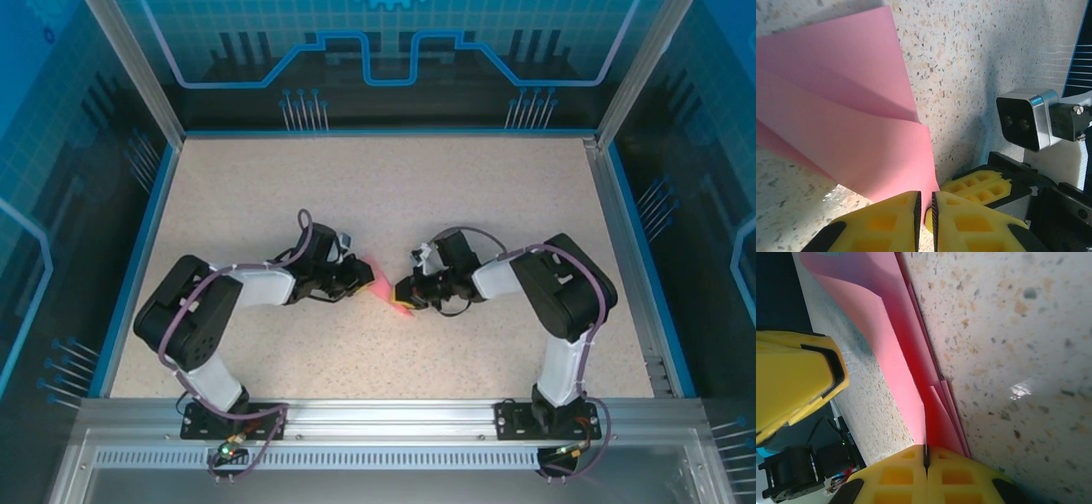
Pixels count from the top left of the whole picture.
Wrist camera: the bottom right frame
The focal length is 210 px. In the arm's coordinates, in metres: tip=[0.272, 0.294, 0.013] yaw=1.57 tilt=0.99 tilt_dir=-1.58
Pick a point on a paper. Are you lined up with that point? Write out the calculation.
Paper: pixel (908, 367)
Going straight down, the gripper lands at: (941, 449)
Gap right in the image ≈ -0.016 m
Gap up in the image ≈ 0.038 m
Image right, in the arm's axes = (cos(yaw), sin(yaw)) = (cos(1.57), sin(1.57)) = (0.001, 1.000)
Image up, in the arm's axes = (-sin(yaw), cos(yaw)) = (-1.000, 0.001)
Move = gap right * image right + gap up * image up = -0.016 * (0.001, 1.000) + 0.038 * (-1.000, 0.001) = (-0.038, -0.016) m
Target = tip + move = (0.272, 0.294) + (-0.038, -0.016) = (0.234, 0.278) m
Length of the move = sqrt((-0.038)^2 + (-0.016)^2) = 0.041 m
Lined up (within 0.02 m)? 0.041 >= 0.02, so no
